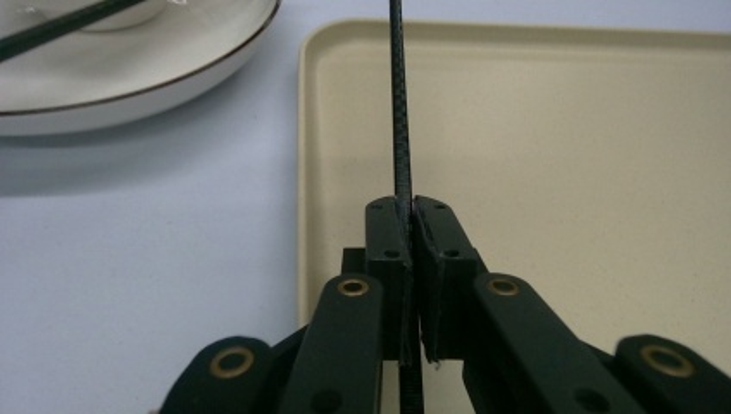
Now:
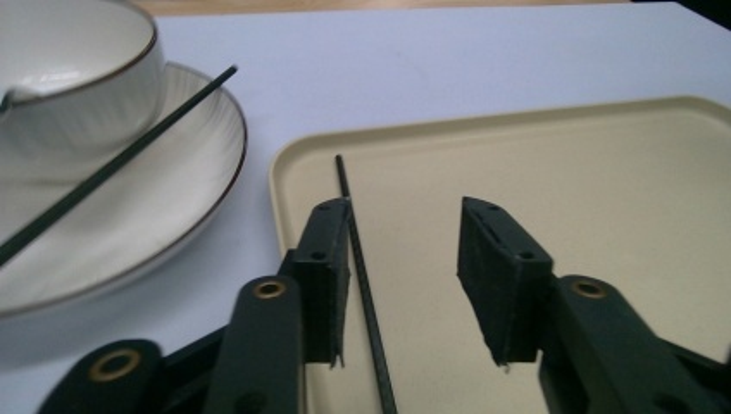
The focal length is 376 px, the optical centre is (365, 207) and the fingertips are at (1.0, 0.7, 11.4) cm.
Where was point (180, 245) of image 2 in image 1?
[190, 88]
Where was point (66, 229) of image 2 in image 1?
[73, 72]
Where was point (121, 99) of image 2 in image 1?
out of view
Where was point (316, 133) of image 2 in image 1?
[362, 18]
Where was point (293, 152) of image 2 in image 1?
[332, 35]
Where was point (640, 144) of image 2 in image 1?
out of view
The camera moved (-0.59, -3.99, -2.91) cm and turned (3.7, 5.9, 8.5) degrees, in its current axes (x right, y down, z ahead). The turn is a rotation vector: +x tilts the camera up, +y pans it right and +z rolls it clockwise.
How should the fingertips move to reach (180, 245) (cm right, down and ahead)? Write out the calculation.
Same point in image 1: (190, 88)
Lens distortion: small
Without the rotation = (190, 88) rotated by (-3.7, -5.9, -8.5) degrees = (129, 139)
Disparity in y = 139 - 245 = -106 px
Pixels from centre = 139 - 207 = -68 px
Depth = (focal length × move down - pixels from centre × move ahead) / disparity = (376 × (-3.99) - (-68) × (-2.91)) / (-106) = (-1500.24 - 197.88) / (-106) = -1698.12 / (-106) = 16.0 cm
Right of the camera ≈ -8.0 cm
Down from the camera ≈ 1.7 cm
From the fingertips = (right, down, depth) - fingertips = (-8.0, 1.7, 16.0) - (1.0, 0.7, 11.4) = (-9.0, 1.0, 4.6) cm
Would closing now pinch that exact spot? no
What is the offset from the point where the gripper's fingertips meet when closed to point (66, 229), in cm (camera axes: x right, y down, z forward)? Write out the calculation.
Same point in image 1: (73, 72)
Lens distortion: small
Without the rotation = (73, 72) rotated by (-3.7, -5.9, -8.5) degrees = (-5, 138)
Disparity in y = 138 - 229 = -91 px
Pixels from centre = 138 - 207 = -69 px
Depth = (focal length × move down - pixels from centre × move ahead) / disparity = (376 × (-3.99) - (-69) × (-2.91)) / (-91) = (-1500.24 - 200.79) / (-91) = -1701.03 / (-91) = 18.7 cm
Right of the camera ≈ -15.1 cm
Down from the camera ≈ 1.1 cm
From the fingertips = (right, down, depth) - fingertips = (-15.1, 1.1, 18.7) - (1.0, 0.7, 11.4) = (-16.1, 0.4, 7.3) cm
Would closing now pinch that exact spot? no
